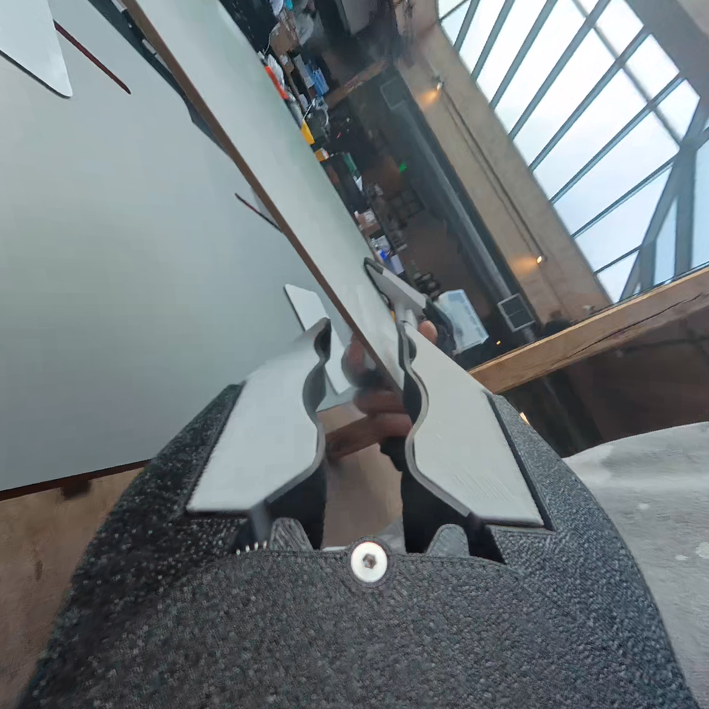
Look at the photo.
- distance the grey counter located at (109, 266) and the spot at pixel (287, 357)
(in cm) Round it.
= 34
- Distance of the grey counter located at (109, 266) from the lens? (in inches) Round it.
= 13
